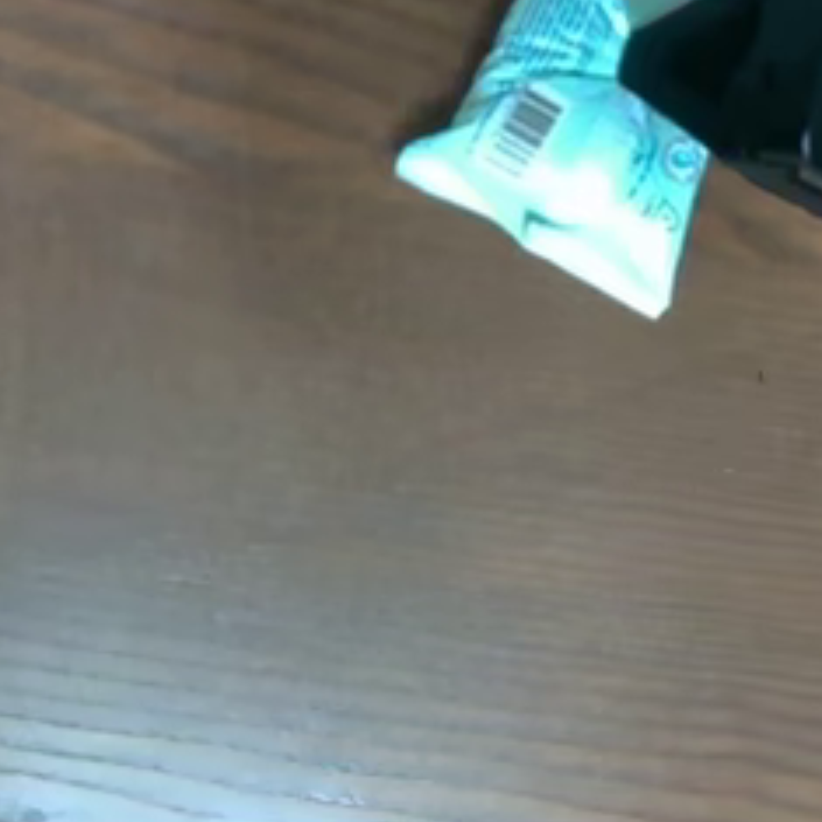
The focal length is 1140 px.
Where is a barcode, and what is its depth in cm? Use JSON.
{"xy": [533, 120], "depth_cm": 31.1}
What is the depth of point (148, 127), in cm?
31.8
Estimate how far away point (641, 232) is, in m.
0.318
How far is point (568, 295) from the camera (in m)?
0.343
